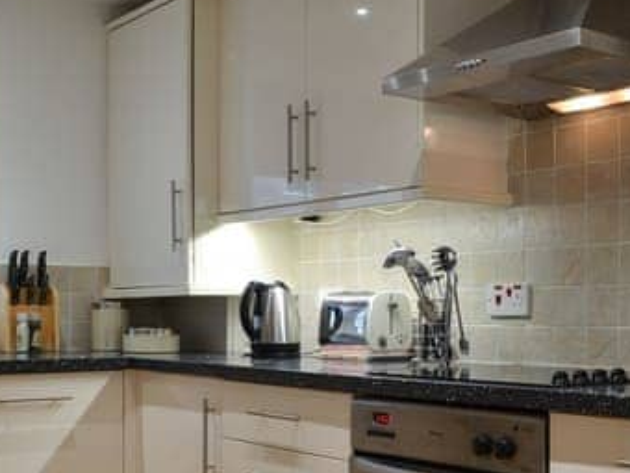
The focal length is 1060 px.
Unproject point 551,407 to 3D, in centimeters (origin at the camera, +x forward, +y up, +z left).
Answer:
(197, -32, -45)

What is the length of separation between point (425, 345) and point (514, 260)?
14.0 inches

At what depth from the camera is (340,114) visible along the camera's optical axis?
309cm

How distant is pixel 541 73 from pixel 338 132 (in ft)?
2.57

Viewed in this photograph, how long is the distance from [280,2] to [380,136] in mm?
677

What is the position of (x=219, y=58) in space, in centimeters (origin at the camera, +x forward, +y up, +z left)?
(367, 60, 32)

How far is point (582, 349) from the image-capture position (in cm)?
273

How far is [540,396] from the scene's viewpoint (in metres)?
1.98

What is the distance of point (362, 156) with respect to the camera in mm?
3005

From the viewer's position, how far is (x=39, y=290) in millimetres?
3881

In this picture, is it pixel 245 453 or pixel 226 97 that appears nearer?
pixel 245 453

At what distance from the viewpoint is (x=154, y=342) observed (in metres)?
3.87

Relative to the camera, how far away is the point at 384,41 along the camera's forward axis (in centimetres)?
295

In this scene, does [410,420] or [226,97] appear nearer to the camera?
[410,420]

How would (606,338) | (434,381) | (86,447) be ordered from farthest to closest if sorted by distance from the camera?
1. (86,447)
2. (606,338)
3. (434,381)

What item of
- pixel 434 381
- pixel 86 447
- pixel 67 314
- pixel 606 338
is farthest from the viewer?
pixel 67 314

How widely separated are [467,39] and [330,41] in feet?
2.11

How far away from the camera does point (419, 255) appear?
3232 mm

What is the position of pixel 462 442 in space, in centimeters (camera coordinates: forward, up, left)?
(214, -42, -30)

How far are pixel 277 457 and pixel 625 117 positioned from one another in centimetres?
124

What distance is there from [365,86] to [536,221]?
61 centimetres

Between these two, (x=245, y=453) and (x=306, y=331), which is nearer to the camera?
(x=245, y=453)

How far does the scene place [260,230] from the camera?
3724 mm
